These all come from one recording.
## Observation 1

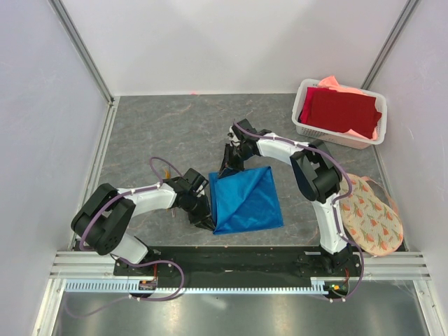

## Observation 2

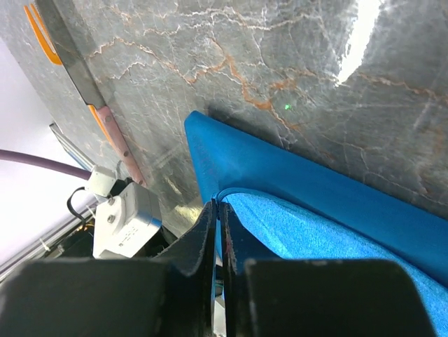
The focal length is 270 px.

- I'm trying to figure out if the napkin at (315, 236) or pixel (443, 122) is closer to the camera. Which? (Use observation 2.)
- pixel (443, 122)
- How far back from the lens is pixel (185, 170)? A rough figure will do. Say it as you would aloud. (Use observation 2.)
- twenty-three centimetres
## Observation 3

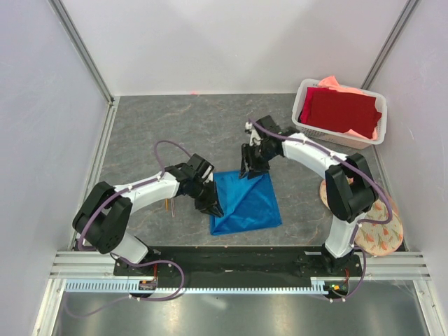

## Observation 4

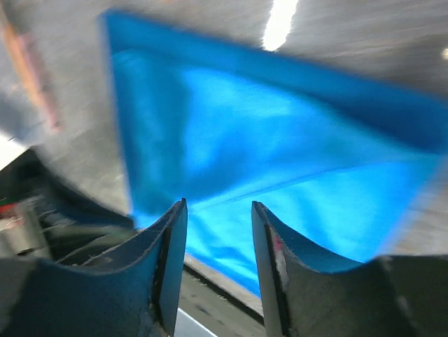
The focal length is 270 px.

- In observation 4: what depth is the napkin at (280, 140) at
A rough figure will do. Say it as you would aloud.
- nineteen centimetres
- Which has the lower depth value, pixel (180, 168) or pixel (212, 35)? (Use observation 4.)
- pixel (212, 35)
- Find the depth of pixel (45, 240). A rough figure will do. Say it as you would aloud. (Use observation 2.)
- seventy-four centimetres
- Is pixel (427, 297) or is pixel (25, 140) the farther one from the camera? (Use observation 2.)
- pixel (25, 140)
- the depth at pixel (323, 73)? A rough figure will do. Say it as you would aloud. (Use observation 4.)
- sixteen centimetres
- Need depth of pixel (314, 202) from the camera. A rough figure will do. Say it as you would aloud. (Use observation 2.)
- thirteen centimetres
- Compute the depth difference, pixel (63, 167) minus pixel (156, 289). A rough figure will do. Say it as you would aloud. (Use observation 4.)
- thirty-three centimetres
